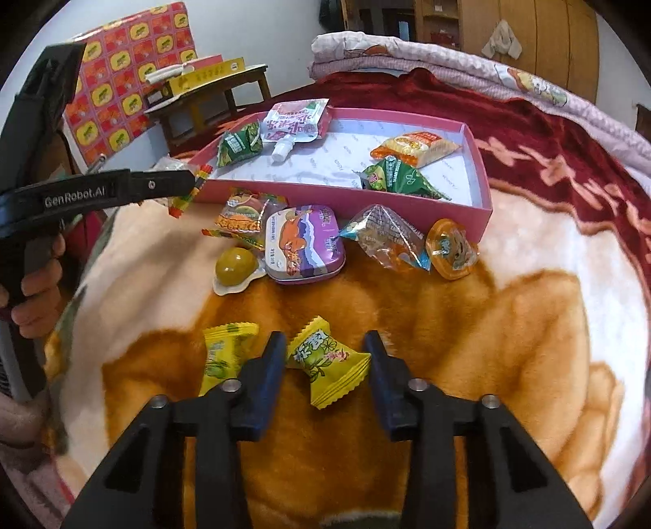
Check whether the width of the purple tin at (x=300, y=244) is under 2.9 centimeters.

no

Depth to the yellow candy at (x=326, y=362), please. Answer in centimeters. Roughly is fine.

10 centimeters

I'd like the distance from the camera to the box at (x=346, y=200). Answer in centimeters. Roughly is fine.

16 centimeters

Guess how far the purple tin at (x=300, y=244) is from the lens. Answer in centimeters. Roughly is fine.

15 centimeters

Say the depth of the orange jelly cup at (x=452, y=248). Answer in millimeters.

135 millimeters

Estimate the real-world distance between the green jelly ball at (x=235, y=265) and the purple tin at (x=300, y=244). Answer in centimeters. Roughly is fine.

4 centimeters

